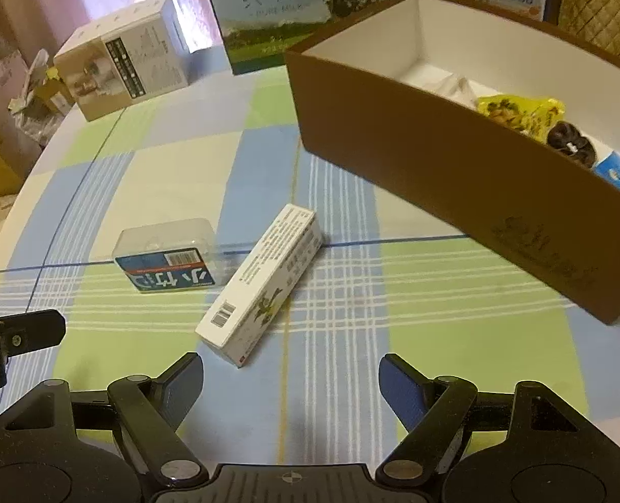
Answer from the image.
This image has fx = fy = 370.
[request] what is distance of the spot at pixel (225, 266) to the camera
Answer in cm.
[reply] Somewhere near 32.4cm.
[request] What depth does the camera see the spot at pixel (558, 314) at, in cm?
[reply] I'd say 25.4cm.
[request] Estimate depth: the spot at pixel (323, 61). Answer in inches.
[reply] I'd say 10.8in.
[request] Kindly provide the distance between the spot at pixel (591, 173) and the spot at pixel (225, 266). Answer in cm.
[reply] ~28.8cm
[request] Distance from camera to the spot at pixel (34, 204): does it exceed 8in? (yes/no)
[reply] Yes.
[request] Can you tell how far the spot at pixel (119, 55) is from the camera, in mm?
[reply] Looks like 446mm.
